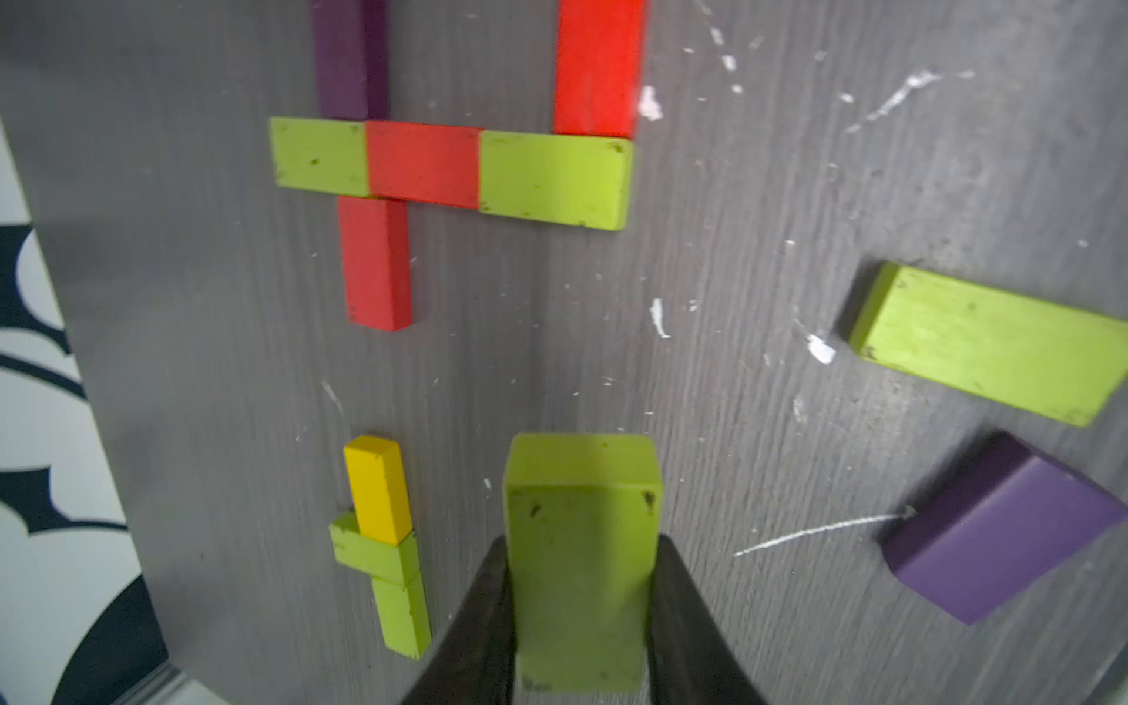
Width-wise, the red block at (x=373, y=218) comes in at 0.032 meters.
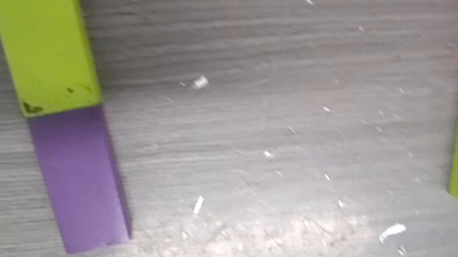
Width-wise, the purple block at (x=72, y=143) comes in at 0.031 meters.
